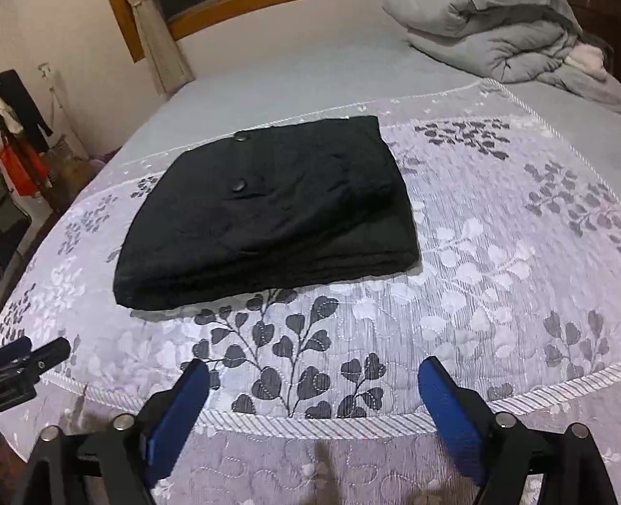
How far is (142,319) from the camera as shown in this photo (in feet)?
0.99

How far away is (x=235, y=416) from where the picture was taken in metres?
0.21

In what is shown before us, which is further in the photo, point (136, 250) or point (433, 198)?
point (433, 198)

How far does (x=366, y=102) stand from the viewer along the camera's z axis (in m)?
0.62

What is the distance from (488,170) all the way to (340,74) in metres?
0.71

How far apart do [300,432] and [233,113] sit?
84.5 centimetres

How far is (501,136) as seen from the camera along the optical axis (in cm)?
40.8

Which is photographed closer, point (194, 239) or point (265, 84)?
point (194, 239)

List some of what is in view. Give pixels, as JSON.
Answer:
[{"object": "coat stand", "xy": [7, 111]}]

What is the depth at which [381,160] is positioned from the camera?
0.28 meters

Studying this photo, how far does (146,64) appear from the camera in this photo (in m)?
1.66

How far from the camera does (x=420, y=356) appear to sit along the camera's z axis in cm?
21.2

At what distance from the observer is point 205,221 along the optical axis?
0.28m

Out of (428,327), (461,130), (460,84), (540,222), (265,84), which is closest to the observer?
(428,327)

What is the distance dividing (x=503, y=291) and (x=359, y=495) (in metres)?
0.21

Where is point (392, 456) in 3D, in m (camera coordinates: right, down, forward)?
(0.060, 0.146, 0.170)

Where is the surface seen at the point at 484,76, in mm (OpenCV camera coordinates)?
(504, -535, 644)

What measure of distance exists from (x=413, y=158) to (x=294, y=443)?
0.40 m
